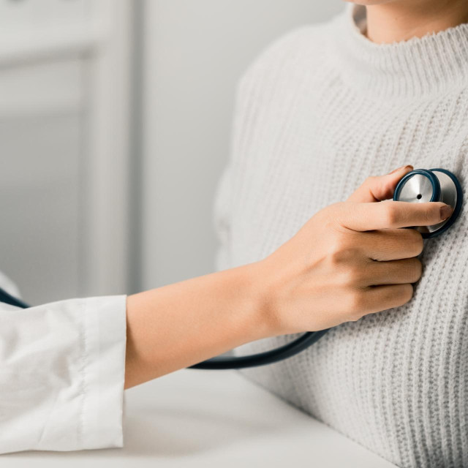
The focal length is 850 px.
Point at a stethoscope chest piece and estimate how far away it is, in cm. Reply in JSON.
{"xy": [431, 193], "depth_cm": 53.1}
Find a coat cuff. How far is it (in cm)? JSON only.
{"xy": [104, 371], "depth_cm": 57.6}
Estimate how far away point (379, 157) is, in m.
0.604
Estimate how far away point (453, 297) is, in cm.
53.7
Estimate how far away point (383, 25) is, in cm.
63.7
